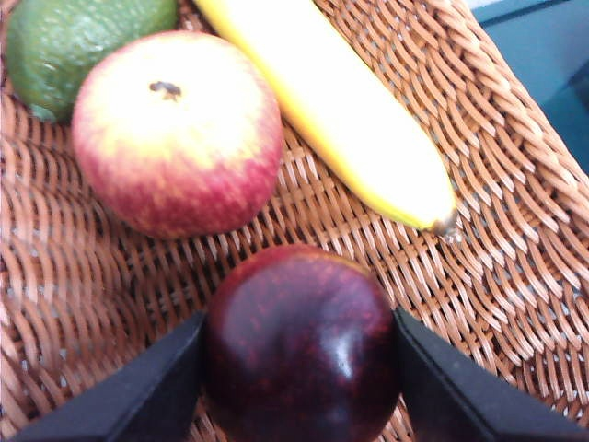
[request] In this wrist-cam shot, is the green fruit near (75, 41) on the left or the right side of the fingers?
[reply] left
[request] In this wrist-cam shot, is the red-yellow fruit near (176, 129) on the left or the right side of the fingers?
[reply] left
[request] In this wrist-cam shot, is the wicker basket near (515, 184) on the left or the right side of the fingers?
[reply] right
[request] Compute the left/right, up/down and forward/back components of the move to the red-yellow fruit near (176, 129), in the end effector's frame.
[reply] left 3.8cm; up 5.3cm; forward 2.1cm
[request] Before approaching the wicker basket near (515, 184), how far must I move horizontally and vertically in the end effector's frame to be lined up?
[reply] right 7.7cm; up 3.0cm
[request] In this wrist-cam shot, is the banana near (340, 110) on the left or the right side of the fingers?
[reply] right
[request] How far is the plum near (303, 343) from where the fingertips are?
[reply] 3.1cm
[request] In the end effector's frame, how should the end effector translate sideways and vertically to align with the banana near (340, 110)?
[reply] right 1.4cm; up 5.5cm
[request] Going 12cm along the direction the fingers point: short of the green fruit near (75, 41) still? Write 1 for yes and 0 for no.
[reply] 0
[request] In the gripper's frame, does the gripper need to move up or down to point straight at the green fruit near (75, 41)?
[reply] up
